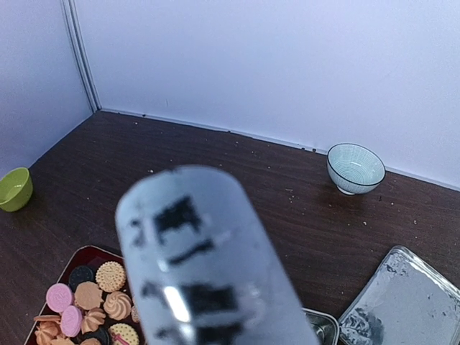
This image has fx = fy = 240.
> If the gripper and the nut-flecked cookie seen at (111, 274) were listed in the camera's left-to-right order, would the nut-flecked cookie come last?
No.
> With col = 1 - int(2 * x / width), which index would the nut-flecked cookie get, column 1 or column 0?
Column 1.
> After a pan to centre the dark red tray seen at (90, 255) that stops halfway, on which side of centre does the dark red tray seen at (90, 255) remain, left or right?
Left.
